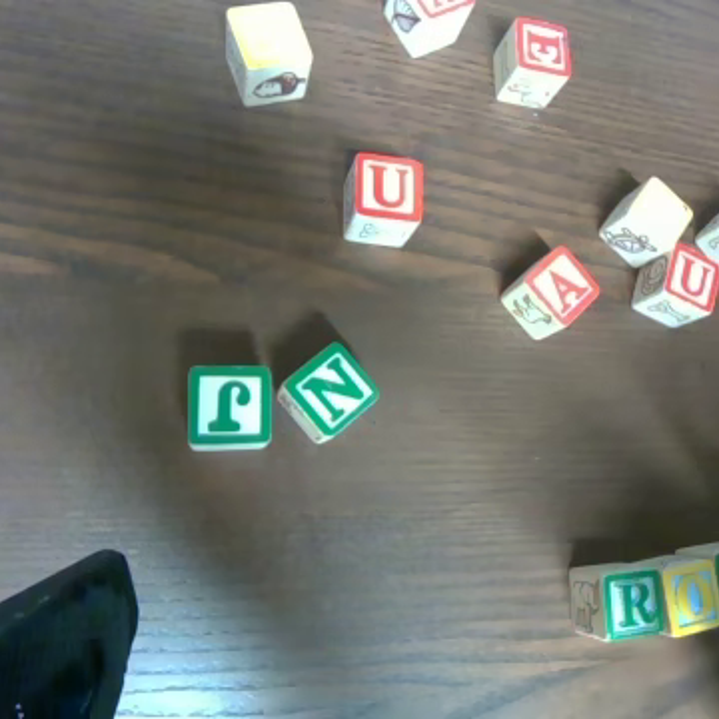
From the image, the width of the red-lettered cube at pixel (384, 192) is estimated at 0.034 meters.
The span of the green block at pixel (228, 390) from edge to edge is 0.030 meters.
